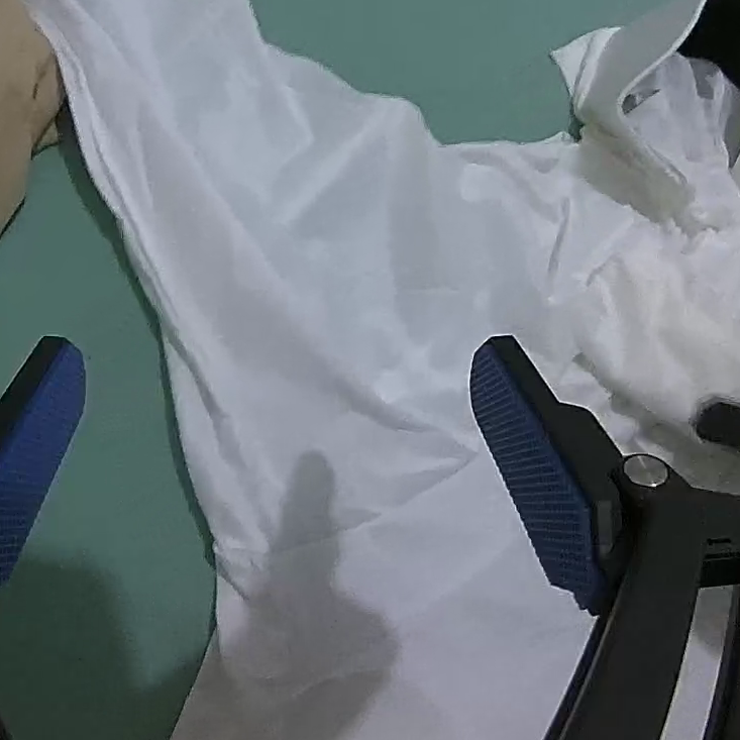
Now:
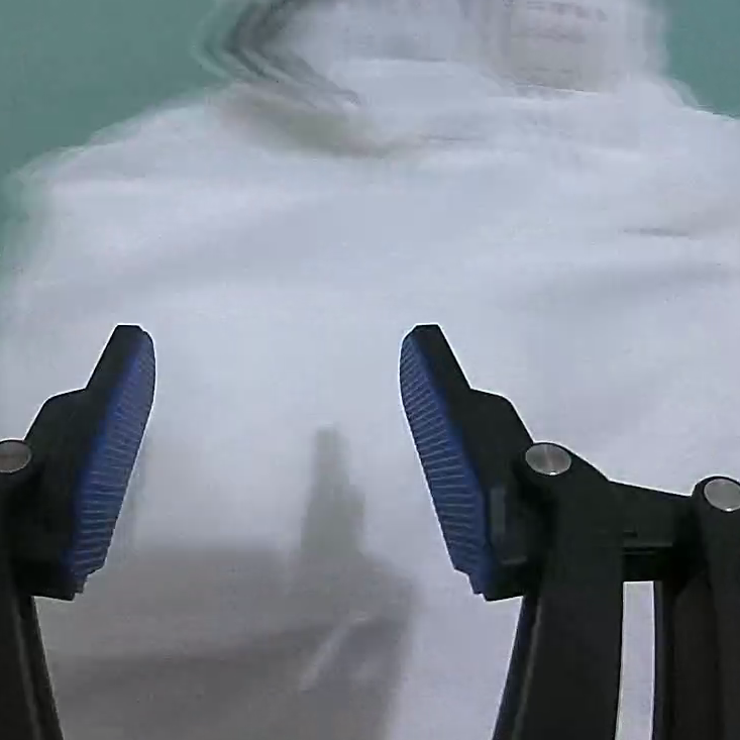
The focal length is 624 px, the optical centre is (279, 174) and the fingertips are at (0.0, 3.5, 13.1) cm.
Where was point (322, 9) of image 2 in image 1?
[655, 104]
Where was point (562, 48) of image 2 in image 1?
out of view
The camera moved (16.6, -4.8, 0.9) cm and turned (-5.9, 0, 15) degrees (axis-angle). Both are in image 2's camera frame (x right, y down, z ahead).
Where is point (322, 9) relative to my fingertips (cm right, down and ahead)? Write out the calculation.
In image 1: (655, 104)
Lens distortion: too large to triangulate
Depth by eye ≈ 28.8 cm
Right of the camera ≈ 2.0 cm
Down from the camera ≈ -7.8 cm
From the fingertips = (right, down, depth) - fingertips = (2.0, -7.8, 28.8) - (0.0, 3.5, 13.1) = (2.0, -11.3, 15.7) cm
Would the fingertips close on that exact spot? no
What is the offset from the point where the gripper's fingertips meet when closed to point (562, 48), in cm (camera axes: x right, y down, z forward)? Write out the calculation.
In image 1: out of view, so can't triangulate
Depth by eye ≈ 30.9 cm
Right of the camera ≈ 15.4 cm
Down from the camera ≈ -6.8 cm
From the fingertips = (right, down, depth) - fingertips = (15.4, -6.8, 30.9) - (0.0, 3.5, 13.1) = (15.4, -10.3, 17.8) cm
Would the fingertips close on that exact spot? no
